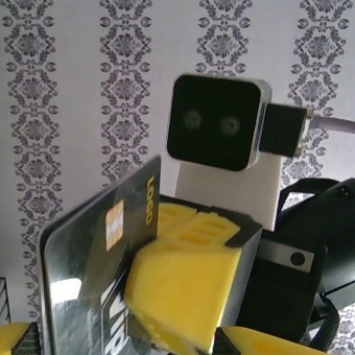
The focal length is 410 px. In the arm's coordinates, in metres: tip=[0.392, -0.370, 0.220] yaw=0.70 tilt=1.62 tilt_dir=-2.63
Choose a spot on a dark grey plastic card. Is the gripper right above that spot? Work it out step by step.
Dark grey plastic card: at (94, 306)
Where the gripper would land: (67, 346)
Error right in the image ≈ -0.013 m (measured in the arm's xy plane; from this camera angle, the point appears right of the landing spot)
Error up in the image ≈ 0.002 m
Image right, in the arm's axes = (cos(yaw), sin(yaw)) = (cos(0.70), sin(0.70)) = (0.765, 0.644)
Image up, in the arm's axes = (-sin(yaw), cos(yaw)) = (-0.644, 0.765)
Move = error right × image right + error up × image up = -0.013 × (0.765, 0.644) + 0.002 × (-0.644, 0.765) = (-0.011, -0.007) m
New position = tip + move = (0.392, -0.370) + (-0.011, -0.007) = (0.381, -0.377) m
Length of the move = √((-0.011)² + (-0.007)²) = 0.013 m
Lined up (within 0.02 m)? 0.013 < 0.02, so yes
